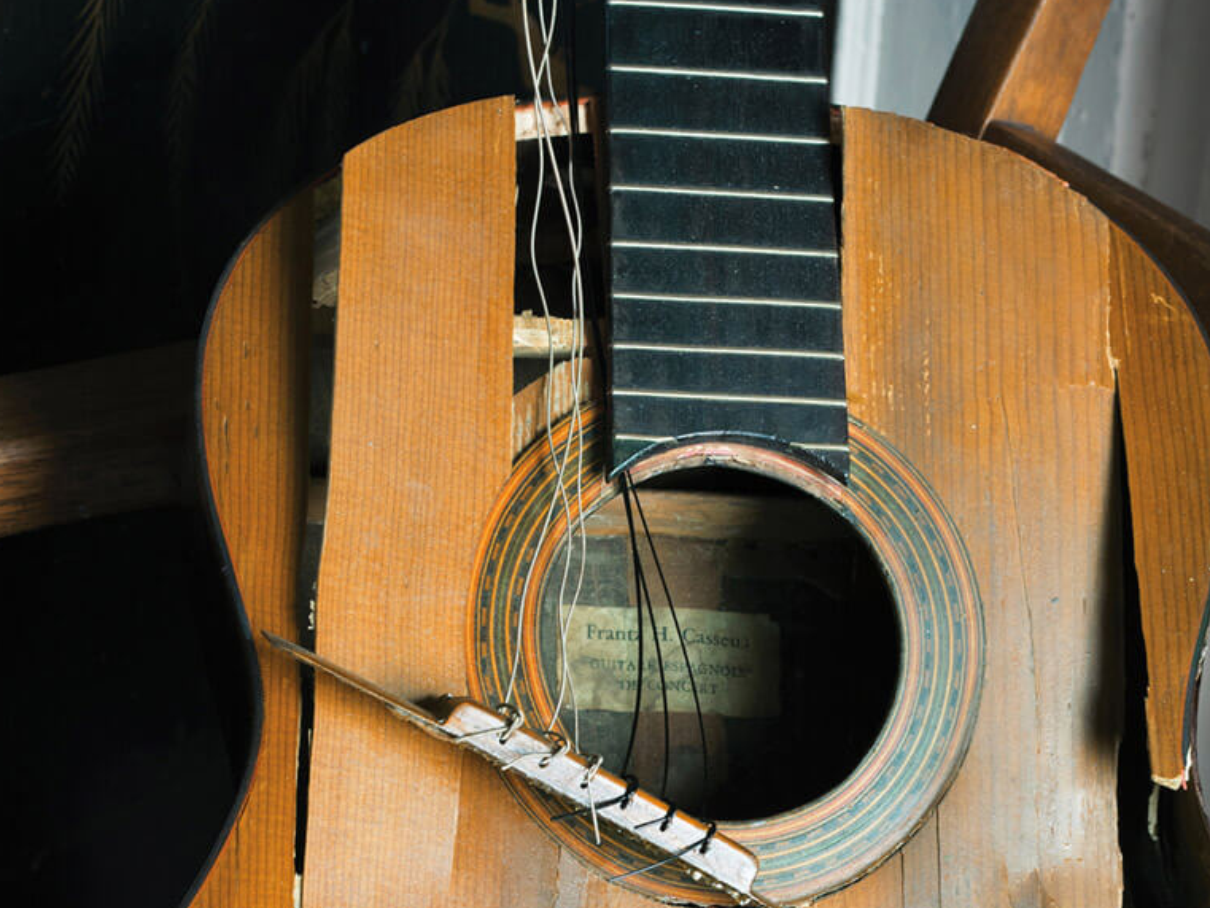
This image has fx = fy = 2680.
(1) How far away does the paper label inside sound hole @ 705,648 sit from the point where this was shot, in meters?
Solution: 0.703
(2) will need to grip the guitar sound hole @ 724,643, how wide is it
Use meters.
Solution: 0.088
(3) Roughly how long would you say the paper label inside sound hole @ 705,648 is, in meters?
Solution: 0.055
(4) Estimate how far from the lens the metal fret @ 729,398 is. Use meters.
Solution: 0.651
